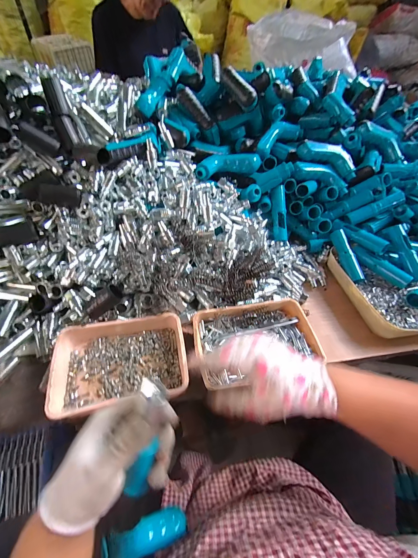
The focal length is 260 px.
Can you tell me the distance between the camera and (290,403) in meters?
0.265

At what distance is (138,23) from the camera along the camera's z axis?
3.934 ft

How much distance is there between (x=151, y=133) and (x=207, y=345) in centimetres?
44.3

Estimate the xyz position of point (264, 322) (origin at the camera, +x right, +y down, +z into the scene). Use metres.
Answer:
(0.101, 0.079, 0.461)

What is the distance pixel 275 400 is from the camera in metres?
0.264

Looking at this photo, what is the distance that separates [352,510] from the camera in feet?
1.478

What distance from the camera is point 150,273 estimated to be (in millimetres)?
456

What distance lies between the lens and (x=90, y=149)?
0.453 meters

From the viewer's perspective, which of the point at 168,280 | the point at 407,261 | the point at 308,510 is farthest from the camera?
the point at 407,261

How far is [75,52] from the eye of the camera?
2046 mm

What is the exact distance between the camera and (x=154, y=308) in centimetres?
44.5

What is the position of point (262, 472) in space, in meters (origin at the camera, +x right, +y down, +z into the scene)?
(0.102, 0.370, 0.488)

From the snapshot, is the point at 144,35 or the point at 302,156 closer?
the point at 302,156

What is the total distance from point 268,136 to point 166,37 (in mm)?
1182

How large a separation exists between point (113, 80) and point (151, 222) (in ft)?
1.438

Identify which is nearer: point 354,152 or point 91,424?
point 91,424

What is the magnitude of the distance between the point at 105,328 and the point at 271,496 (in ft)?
1.143

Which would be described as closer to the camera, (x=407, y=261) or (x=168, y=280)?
(x=168, y=280)

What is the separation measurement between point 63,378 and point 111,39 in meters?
1.492

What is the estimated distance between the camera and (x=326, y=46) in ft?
4.368

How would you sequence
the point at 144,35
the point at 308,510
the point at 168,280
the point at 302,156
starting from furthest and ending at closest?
the point at 144,35 > the point at 302,156 > the point at 168,280 > the point at 308,510

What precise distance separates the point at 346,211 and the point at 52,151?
0.616m

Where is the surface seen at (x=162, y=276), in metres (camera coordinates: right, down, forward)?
(-0.083, -0.005, 0.457)
